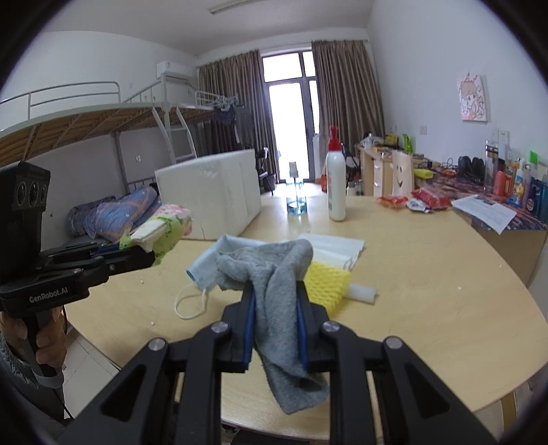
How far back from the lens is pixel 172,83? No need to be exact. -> approx. 2.58 m
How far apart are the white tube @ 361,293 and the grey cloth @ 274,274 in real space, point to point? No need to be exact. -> approx. 0.16 m
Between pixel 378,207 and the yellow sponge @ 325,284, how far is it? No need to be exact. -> approx. 0.35 m
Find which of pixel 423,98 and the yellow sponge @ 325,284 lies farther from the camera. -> pixel 423,98
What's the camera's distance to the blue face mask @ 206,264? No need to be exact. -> approx. 0.28 m
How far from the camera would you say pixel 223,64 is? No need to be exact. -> approx. 2.91 m
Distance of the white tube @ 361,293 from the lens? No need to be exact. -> approx. 0.22 m
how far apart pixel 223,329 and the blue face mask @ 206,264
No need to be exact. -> approx. 0.21 m
